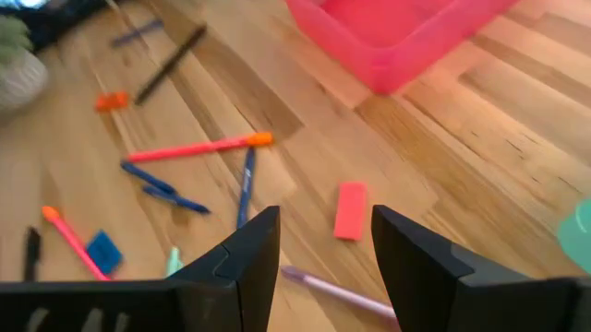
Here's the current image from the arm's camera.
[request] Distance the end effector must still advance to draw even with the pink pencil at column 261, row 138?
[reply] Approximately 19.9 cm.
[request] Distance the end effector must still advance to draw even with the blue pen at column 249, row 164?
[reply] Approximately 18.4 cm.
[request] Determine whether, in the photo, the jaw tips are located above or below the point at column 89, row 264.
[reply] The jaw tips appear above the point at column 89, row 264 in the photo.
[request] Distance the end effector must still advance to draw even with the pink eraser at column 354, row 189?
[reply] Approximately 14.3 cm.
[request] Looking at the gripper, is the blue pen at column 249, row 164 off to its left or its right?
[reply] Left, as far as I can tell.
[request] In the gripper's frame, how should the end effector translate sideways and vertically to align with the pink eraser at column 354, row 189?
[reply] Shift 3.5 cm to the right and 5.5 cm down.
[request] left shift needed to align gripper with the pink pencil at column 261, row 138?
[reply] yes
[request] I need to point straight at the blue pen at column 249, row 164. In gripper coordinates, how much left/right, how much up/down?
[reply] The in-plane displacement from the gripper axis to the blue pen at column 249, row 164 amounts to 6.3 cm to the left and 4.7 cm down.
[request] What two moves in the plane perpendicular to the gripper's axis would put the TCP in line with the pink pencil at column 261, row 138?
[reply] In the gripper's own frame, pointing the fingers straight at the pink pencil at column 261, row 138 calls for a shift of 5.2 cm to the left and 2.5 cm down.
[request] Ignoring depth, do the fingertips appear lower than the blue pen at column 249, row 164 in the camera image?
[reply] Yes.
